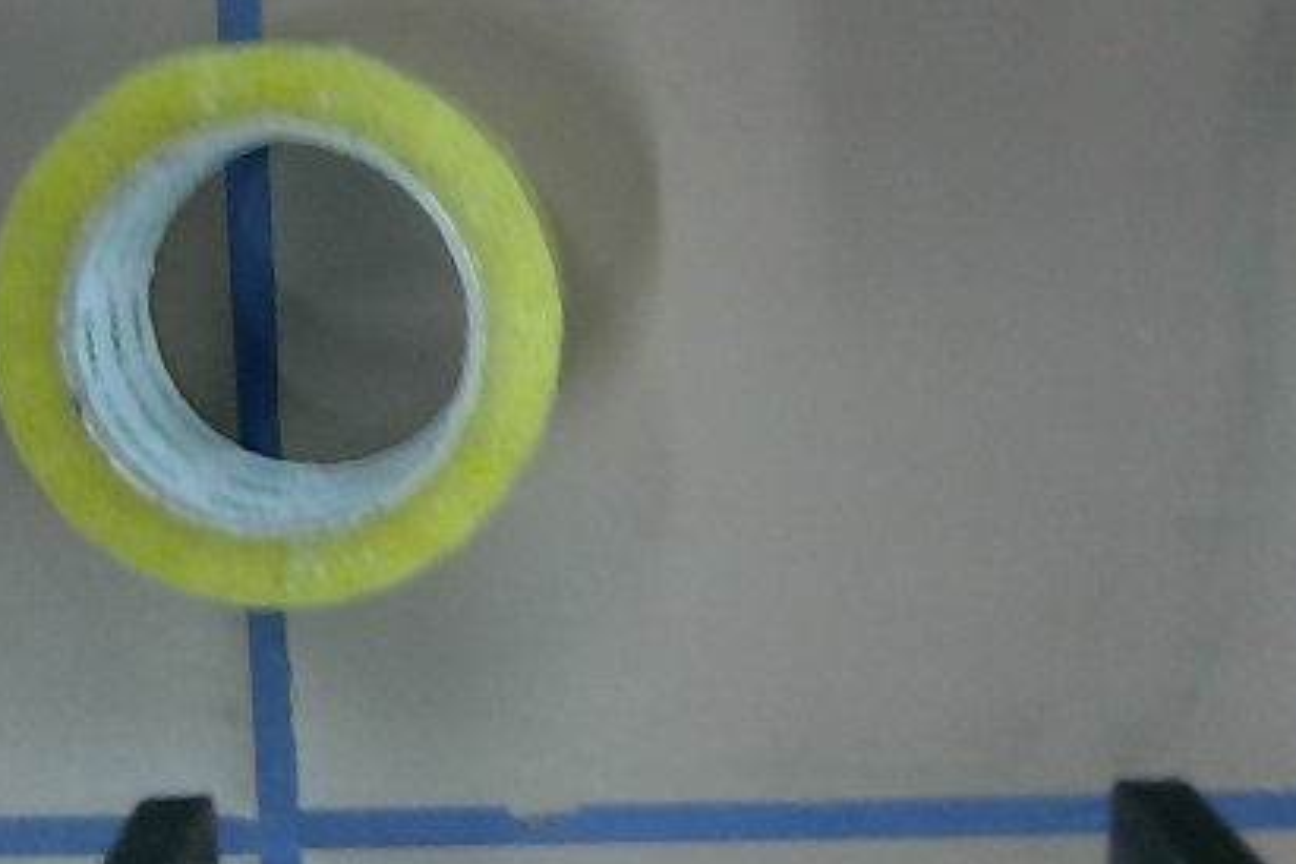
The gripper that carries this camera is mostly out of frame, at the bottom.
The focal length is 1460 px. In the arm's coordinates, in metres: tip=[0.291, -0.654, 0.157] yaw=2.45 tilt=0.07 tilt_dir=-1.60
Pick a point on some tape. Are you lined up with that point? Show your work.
Tape: at (228, 521)
Where the gripper would land: (636, 513)
Offset right in the picture: about -0.081 m
Offset up in the picture: about 0.010 m
Picture right, in the arm's axes = (cos(yaw), sin(yaw)) = (cos(2.45), sin(2.45)) = (-0.770, 0.638)
Picture up, in the arm's axes = (-sin(yaw), cos(yaw)) = (-0.638, -0.770)
Move = offset right * picture right + offset up * picture up = -0.081 * (-0.770, 0.638) + 0.010 * (-0.638, -0.770) = (0.056, -0.059) m
Target = tip + move = (0.291, -0.654) + (0.056, -0.059) = (0.347, -0.713) m
Length of the move = sqrt(0.056^2 + (-0.059)^2) = 0.081 m
Lined up (within 0.02 m)? 0.081 >= 0.02, so no
